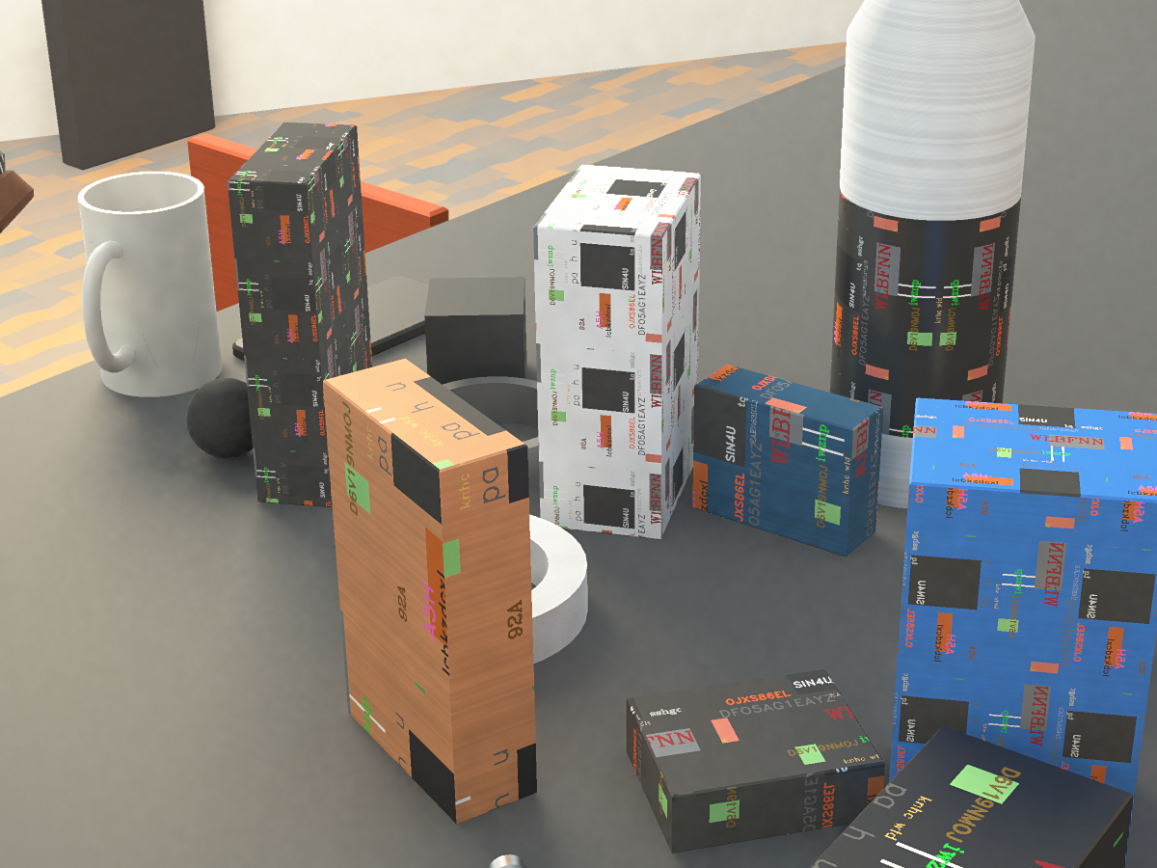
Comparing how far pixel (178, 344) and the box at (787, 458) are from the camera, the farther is pixel (178, 344).
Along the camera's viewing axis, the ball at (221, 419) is 105.9 centimeters out.
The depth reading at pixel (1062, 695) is 73.4 centimeters.
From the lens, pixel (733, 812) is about 78.0 centimeters away.
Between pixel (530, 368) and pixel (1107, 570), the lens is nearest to pixel (1107, 570).
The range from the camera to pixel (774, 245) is 135.2 centimeters.
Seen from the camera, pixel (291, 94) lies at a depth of 427.6 centimeters.
